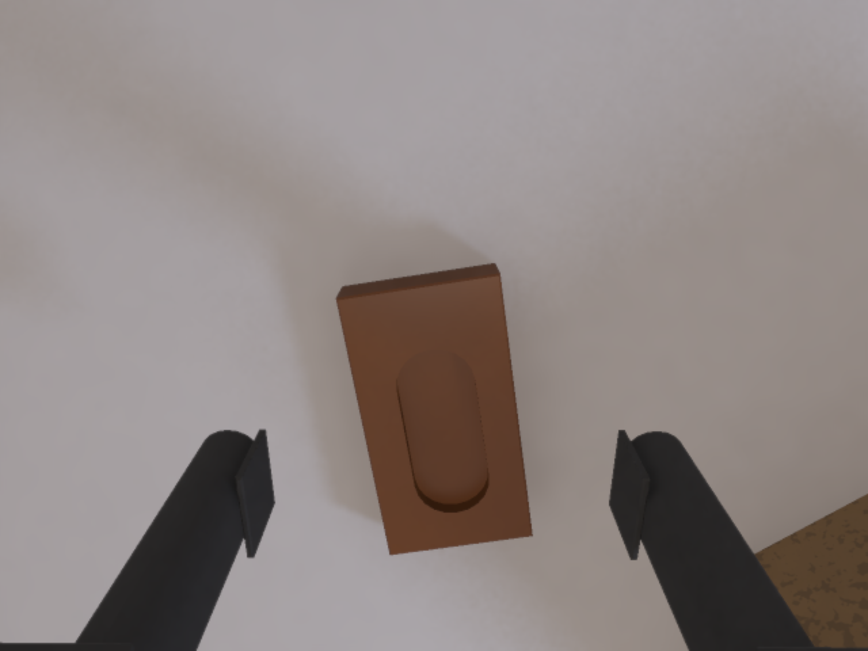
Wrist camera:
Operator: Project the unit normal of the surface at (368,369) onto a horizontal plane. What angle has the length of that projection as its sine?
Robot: 0 degrees
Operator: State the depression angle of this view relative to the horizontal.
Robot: 72 degrees
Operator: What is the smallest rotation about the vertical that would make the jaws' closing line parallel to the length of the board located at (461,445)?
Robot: 81 degrees
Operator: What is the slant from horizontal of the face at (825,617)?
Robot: 90 degrees
